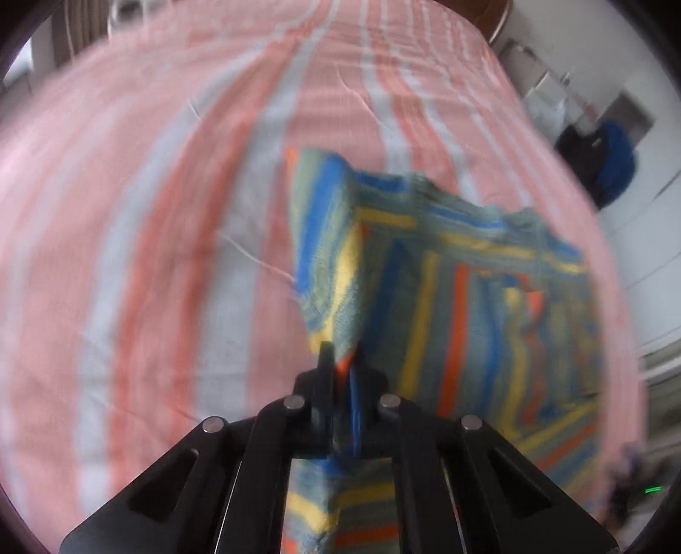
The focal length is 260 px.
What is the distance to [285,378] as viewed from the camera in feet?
0.363

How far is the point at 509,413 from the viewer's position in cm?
12.8

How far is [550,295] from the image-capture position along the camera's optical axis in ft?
0.609

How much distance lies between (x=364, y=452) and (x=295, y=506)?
0.061 m

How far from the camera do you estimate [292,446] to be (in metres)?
0.067

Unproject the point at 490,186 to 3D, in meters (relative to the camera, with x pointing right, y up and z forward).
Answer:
(0.162, 0.103, 0.232)

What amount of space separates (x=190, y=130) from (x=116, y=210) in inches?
3.36

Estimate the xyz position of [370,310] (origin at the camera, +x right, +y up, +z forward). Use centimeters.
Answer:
(1.7, -1.4, 13.5)

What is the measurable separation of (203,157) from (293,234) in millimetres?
89

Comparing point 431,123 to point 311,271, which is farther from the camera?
point 431,123

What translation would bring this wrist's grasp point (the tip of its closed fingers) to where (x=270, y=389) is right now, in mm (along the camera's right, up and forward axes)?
(-29, -12, -24)

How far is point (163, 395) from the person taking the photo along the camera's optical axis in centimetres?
9.2

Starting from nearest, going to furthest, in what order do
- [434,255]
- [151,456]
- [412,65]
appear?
[151,456]
[434,255]
[412,65]

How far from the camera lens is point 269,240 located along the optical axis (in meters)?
0.135

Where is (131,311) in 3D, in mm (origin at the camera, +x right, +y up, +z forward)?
(-102, -14, 100)

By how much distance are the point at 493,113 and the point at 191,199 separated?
0.556 metres

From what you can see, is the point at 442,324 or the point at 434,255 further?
the point at 434,255

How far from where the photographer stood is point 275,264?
131mm

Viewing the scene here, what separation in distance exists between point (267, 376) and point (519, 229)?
0.244 metres

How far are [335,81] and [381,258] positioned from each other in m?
0.246

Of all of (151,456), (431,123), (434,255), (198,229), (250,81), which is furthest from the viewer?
(431,123)

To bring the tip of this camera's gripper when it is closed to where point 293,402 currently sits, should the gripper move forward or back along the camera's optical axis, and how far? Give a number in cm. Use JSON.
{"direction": "back", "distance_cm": 5.3}

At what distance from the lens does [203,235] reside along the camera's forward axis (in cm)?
12.6

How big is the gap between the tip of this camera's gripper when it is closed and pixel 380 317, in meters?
0.028

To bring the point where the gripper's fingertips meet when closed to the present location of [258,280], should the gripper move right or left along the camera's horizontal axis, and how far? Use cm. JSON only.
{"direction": "left", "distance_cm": 3.9}

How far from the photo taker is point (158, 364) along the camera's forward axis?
9.6 centimetres

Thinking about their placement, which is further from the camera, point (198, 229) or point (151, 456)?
point (198, 229)
